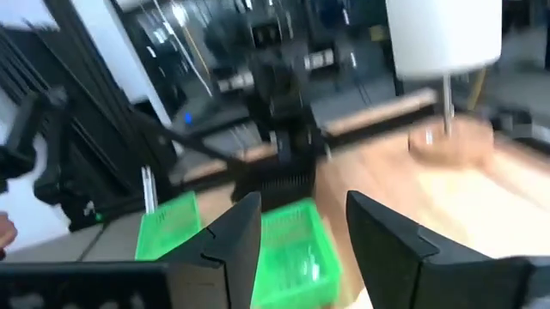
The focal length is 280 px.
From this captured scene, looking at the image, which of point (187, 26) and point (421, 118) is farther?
point (187, 26)

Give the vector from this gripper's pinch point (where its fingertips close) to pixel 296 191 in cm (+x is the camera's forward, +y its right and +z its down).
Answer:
(37.7, 1.5, 4.8)

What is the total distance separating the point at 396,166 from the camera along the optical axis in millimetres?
541

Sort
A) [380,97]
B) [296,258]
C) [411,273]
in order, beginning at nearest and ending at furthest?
[411,273], [296,258], [380,97]

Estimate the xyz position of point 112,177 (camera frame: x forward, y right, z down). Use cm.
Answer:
(242.5, -148.9, 20.4)

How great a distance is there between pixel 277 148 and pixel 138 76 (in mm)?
3029

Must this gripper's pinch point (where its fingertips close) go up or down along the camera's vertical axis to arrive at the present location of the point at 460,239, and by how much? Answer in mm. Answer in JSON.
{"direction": "down", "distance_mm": 94}

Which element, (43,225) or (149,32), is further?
(149,32)

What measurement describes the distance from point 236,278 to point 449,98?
0.538 meters

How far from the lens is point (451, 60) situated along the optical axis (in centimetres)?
41.2

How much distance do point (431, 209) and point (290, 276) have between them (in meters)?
0.236

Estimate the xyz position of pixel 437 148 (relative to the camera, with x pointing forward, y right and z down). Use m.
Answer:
(0.501, 0.283, -0.011)

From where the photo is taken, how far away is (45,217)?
2.408 m

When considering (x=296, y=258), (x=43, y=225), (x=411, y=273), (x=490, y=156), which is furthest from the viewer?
(x=43, y=225)

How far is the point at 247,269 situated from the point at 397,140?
0.612 metres

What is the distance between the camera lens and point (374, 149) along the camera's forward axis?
62.3 cm

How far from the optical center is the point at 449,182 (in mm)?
459

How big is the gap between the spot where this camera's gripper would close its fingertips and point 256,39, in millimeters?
316

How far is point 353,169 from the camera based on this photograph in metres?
0.582

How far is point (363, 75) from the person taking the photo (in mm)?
3294

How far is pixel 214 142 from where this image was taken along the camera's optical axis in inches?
40.87

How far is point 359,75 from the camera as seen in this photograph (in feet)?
10.811

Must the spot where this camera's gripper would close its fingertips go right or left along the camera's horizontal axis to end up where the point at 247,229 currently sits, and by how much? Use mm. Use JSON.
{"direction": "left", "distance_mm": 20}

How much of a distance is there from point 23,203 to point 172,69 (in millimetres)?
2019

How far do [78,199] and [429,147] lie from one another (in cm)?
82.6

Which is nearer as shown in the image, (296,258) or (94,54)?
(296,258)

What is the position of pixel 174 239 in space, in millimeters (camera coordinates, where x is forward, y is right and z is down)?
(564, -219, 175)
